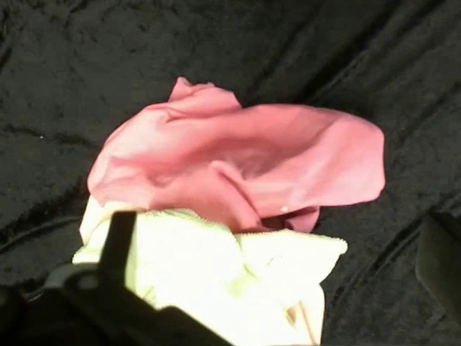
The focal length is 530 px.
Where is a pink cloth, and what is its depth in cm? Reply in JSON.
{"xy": [250, 165], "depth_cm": 43.4}
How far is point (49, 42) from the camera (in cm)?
49.4
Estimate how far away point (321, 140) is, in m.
0.439
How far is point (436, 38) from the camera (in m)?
0.487
